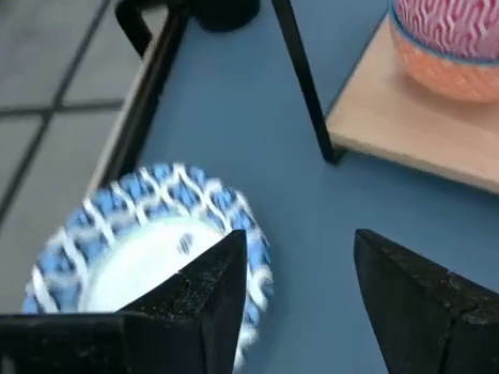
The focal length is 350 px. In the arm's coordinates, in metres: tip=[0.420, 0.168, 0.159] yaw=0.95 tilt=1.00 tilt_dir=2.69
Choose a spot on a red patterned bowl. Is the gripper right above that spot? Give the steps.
Red patterned bowl: pixel (473, 22)
Where the gripper would land: (341, 341)
Offset right in the picture ≈ 0.089 m
Offset up in the picture ≈ 0.111 m
Picture right, in the arm's axes = (cos(yaw), sin(yaw)) = (cos(0.95), sin(0.95)) = (0.582, 0.813)
Picture up, in the arm's axes = (-sin(yaw), cos(yaw)) = (-0.813, 0.582)
Move = offset right × picture right + offset up × picture up = 0.089 × (0.582, 0.813) + 0.111 × (-0.813, 0.582) = (-0.038, 0.137) m
Goal = tip + move = (0.420, 0.168) + (-0.038, 0.137) = (0.382, 0.305) m
Length of the move = √((-0.038)² + 0.137²) = 0.142 m
Lined up (within 0.02 m)? 0.142 ≥ 0.02, so no
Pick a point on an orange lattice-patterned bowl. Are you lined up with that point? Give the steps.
Orange lattice-patterned bowl: pixel (473, 80)
Where the gripper would land: (341, 341)
Offset right in the picture ≈ 0.096 m
Offset up in the picture ≈ 0.113 m
Picture right, in the arm's axes = (cos(yaw), sin(yaw)) = (cos(0.95), sin(0.95)) = (0.582, 0.813)
Picture up, in the arm's axes = (-sin(yaw), cos(yaw)) = (-0.813, 0.582)
Move = offset right × picture right + offset up × picture up = 0.096 × (0.582, 0.813) + 0.113 × (-0.813, 0.582) = (-0.036, 0.144) m
Goal = tip + move = (0.420, 0.168) + (-0.036, 0.144) = (0.384, 0.312) m
Length of the move = √((-0.036)² + 0.144²) = 0.148 m
Lined up (within 0.02 m)? 0.148 ≥ 0.02, so no
